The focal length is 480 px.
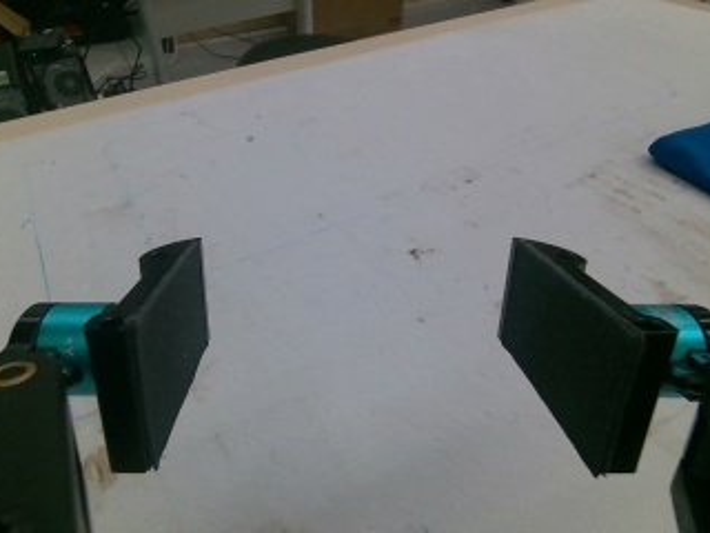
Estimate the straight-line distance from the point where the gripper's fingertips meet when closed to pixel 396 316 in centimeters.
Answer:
11.2

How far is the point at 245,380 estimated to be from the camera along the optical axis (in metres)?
0.194

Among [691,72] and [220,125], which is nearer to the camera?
[220,125]

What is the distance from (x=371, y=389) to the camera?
0.193 m

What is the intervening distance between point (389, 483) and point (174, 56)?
7.845 ft

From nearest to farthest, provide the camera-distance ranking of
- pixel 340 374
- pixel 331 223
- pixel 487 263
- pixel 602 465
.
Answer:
pixel 602 465 < pixel 340 374 < pixel 487 263 < pixel 331 223

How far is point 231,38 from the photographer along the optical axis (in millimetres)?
2295

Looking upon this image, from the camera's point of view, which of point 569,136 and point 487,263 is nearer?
point 487,263

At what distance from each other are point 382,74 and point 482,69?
0.281ft

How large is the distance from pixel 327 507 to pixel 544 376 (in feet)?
0.320

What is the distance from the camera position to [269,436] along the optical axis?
17.7 centimetres

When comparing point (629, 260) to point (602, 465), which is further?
point (629, 260)

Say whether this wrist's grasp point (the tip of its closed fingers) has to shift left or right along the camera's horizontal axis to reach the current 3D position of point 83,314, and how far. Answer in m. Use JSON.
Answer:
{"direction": "left", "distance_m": 0.047}

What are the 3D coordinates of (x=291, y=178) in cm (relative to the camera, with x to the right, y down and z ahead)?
(-4.0, -5.5, 29.9)

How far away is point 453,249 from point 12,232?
0.246 meters

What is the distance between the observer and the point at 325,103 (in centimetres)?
37.5

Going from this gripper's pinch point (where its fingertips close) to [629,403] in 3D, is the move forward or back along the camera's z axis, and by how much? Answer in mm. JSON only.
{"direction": "back", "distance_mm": 36}

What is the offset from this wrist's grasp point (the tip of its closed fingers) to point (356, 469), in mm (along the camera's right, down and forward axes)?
(0, 69, 58)

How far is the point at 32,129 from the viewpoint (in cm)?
34.4

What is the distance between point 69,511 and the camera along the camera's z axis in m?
0.044

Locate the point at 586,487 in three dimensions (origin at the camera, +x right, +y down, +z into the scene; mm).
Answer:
(78, 75, 169)

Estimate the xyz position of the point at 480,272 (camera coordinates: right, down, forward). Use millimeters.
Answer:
(61, 3, 243)

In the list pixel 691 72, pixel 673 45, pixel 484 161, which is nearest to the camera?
pixel 484 161

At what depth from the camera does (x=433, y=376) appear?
7.81 inches

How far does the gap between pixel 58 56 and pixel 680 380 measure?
5.588 ft

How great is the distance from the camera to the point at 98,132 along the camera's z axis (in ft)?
1.117

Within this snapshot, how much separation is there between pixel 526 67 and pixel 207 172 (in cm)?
29.3
